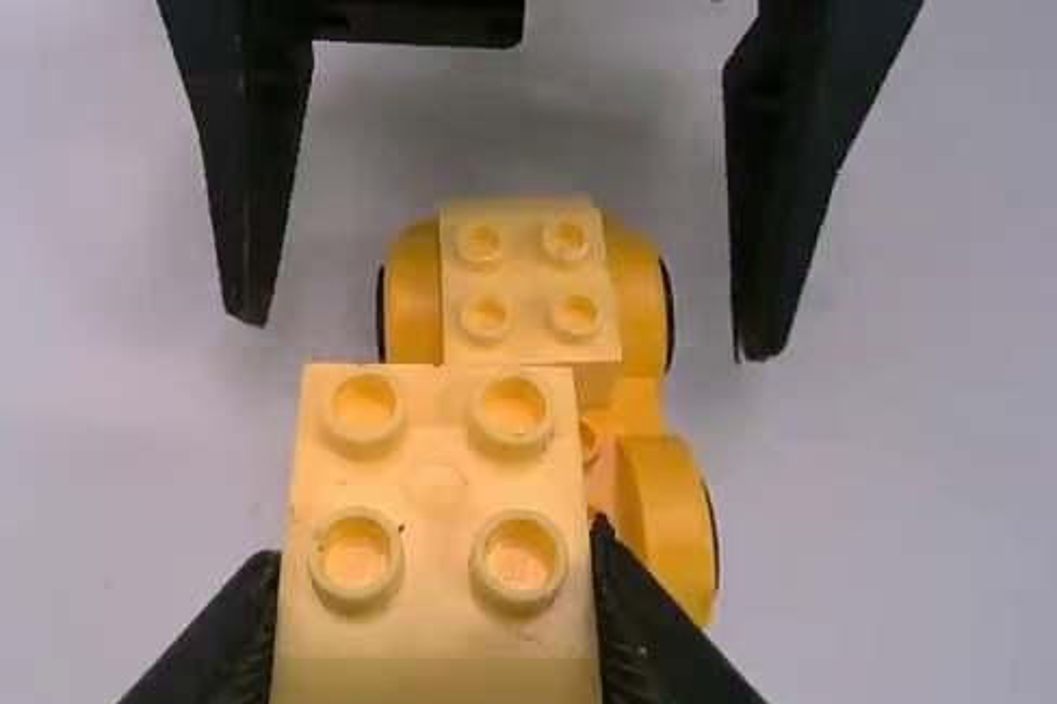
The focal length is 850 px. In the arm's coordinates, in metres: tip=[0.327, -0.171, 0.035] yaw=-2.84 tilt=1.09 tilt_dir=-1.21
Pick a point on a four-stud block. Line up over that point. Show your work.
Four-stud block: at (436, 557)
Spot straight below the gripper: (438, 592)
Error right in the image ≈ 0.001 m
Error up in the image ≈ 0.000 m
Image right, in the arm's axes = (cos(yaw), sin(yaw)) = (cos(-2.84), sin(-2.84)) = (-0.955, -0.297)
Image up, in the arm's axes = (-sin(yaw), cos(yaw)) = (0.297, -0.955)
Move = error right × image right + error up × image up = 0.001 × (-0.955, -0.297) + 0.000 × (0.297, -0.955) = (-0.001, 0.000) m
Goal = tip + move = (0.327, -0.171) + (-0.001, 0.000) = (0.326, -0.171) m
Distance to move = √((-0.001)² + 0.000²) = 0.001 m
Already lined up (within 0.02 m)? 0.001 < 0.02, so yes
